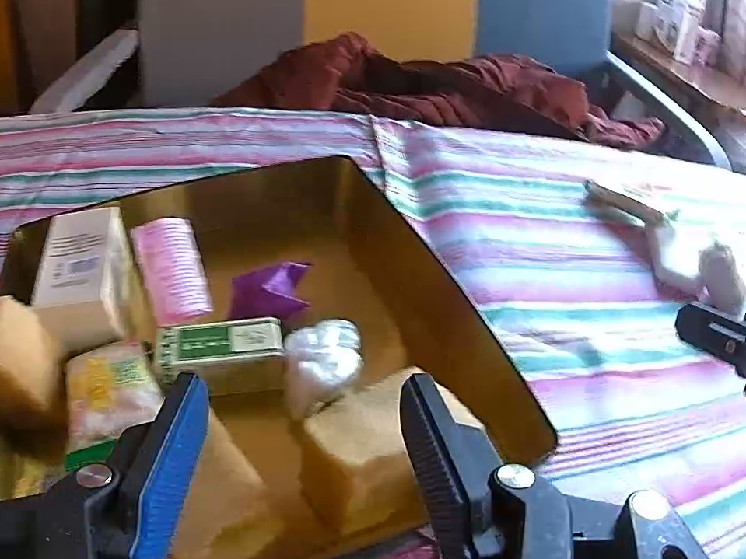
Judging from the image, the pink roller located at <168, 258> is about 67 mm long.
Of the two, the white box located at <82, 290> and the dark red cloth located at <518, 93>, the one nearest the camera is the white box.
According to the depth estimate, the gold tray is 353 mm from the camera.
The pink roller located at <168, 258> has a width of 38 mm.
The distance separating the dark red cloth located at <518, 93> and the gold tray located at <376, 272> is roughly 450 mm.
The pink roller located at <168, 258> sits 286 mm from the camera.
